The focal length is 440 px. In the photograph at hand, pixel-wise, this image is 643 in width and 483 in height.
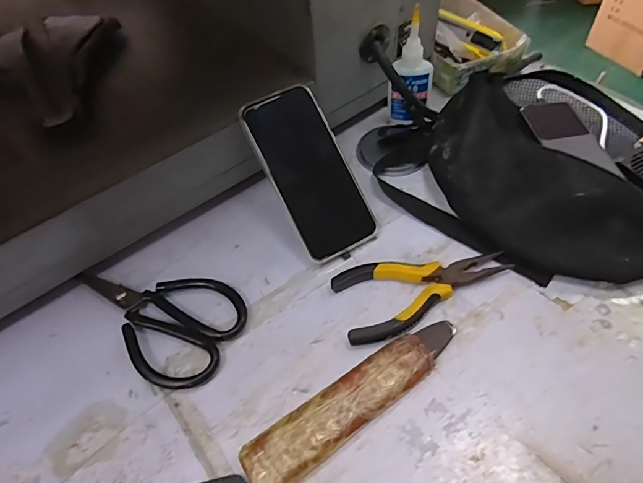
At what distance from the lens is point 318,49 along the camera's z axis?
428mm

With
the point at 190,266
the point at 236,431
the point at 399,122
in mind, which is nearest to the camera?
the point at 236,431

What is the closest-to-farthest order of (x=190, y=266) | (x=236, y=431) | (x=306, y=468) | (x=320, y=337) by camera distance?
1. (x=306, y=468)
2. (x=236, y=431)
3. (x=320, y=337)
4. (x=190, y=266)

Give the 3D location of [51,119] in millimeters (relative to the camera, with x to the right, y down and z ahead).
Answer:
(-262, -118, 429)

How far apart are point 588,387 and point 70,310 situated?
17.65 inches

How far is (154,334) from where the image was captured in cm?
39.2

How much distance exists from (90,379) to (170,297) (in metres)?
0.09

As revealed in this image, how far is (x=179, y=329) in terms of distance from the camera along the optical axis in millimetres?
388

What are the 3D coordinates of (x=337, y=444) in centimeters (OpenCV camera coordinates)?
(1.2, 14.5, 31.6)

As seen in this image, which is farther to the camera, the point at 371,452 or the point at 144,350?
the point at 144,350

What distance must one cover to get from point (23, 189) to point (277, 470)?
316 mm

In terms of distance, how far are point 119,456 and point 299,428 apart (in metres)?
0.14

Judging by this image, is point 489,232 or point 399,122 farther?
point 399,122

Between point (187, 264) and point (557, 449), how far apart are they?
1.129ft

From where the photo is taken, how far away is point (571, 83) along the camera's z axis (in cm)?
50.6

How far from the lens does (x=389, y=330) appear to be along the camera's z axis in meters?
0.37

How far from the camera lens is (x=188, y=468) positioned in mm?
326

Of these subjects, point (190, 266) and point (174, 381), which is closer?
point (174, 381)

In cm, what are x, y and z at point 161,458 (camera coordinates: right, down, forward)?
(-12.0, 16.2, 33.1)

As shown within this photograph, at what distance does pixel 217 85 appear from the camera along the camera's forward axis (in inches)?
17.23

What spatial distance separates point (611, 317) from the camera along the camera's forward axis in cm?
36.9

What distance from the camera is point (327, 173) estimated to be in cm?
43.0

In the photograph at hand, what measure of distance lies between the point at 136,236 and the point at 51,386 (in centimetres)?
14.7
